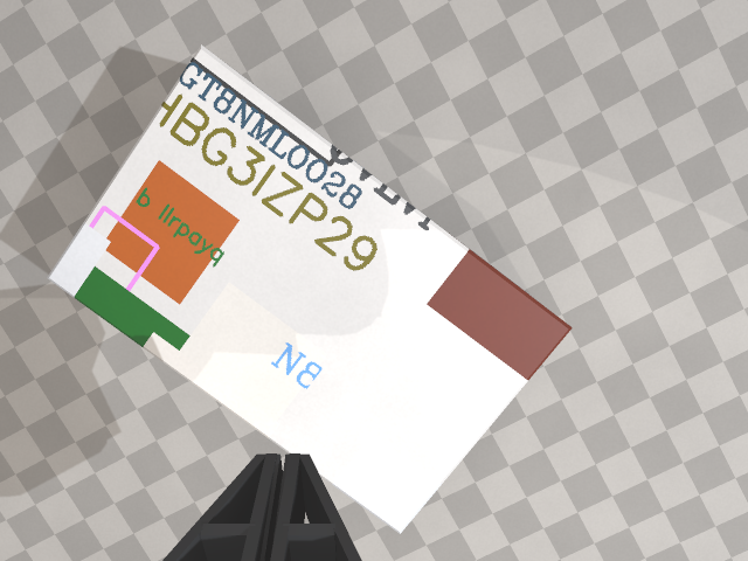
How far are the fingers' ends from the box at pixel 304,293 (centimeters)?
5.3
Left of the end effector or right of it, where's pixel 59,431?
left
Tell me the along-axis distance from the gripper's tips to pixel 470,336. Report lengths in centimeters.
4.7
Give the distance from the end effector fingertips to pixel 290,132. Report lengths in centimeters.
7.8
Give the horizontal offset in the image from the fingertips to pixel 470,336. Report lengths in centimeters. Count right as positive.
3.8
